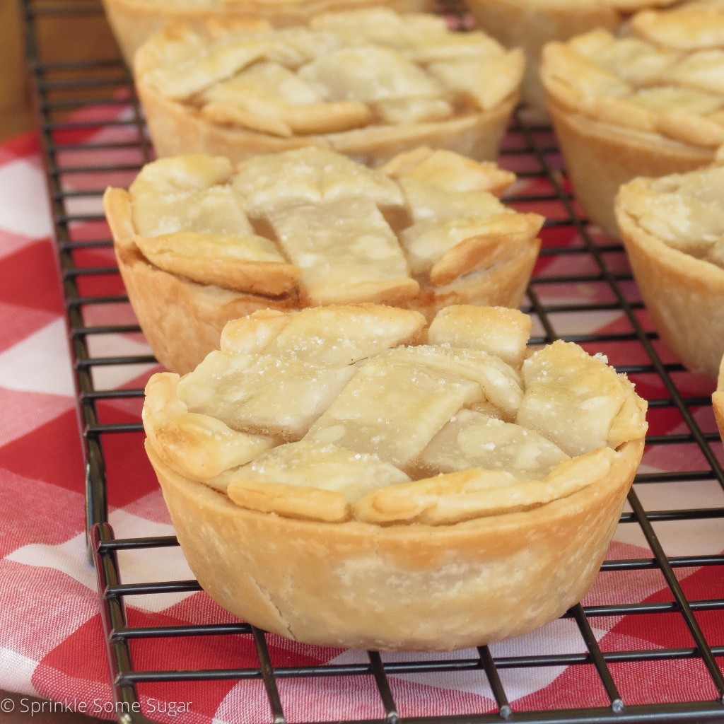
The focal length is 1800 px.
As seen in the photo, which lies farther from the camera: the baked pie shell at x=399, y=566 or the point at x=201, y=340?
point at x=201, y=340

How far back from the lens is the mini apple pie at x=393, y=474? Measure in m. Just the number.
0.270

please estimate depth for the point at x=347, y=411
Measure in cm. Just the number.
28.3

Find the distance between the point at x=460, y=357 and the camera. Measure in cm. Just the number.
29.7

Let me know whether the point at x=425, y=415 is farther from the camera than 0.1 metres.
Yes.

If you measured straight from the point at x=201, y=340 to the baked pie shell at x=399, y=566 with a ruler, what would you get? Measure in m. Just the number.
0.093

